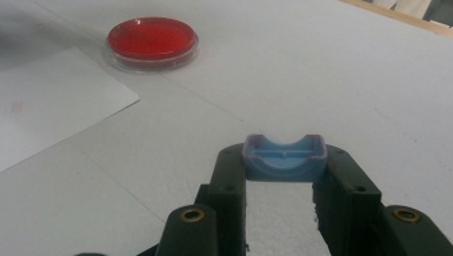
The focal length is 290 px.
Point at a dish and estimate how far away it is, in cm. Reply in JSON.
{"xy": [152, 37], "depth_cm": 26.3}
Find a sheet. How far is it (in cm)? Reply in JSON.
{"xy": [30, 119], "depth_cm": 19.7}
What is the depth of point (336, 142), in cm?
20.9
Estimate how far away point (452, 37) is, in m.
0.360
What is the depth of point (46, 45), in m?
0.263
